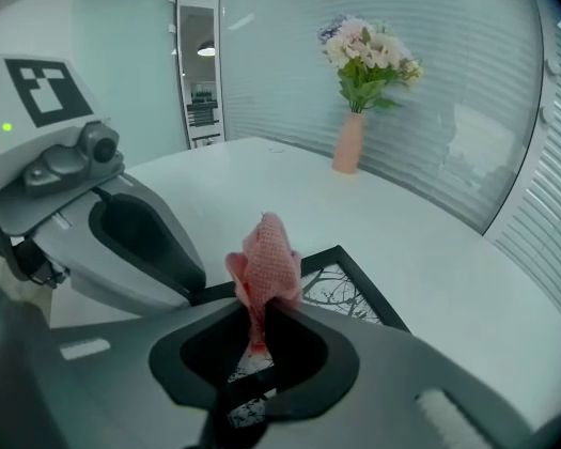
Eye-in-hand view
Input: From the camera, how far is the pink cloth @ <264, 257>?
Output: About 10.4 cm from the camera.
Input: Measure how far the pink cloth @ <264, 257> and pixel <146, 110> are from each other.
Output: ~165.5 cm
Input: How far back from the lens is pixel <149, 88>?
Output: 80.5 cm, roughly.
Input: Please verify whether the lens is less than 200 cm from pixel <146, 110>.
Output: Yes
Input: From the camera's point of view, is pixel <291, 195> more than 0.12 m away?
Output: Yes
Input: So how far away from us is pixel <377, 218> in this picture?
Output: I'd say 22.8 cm.
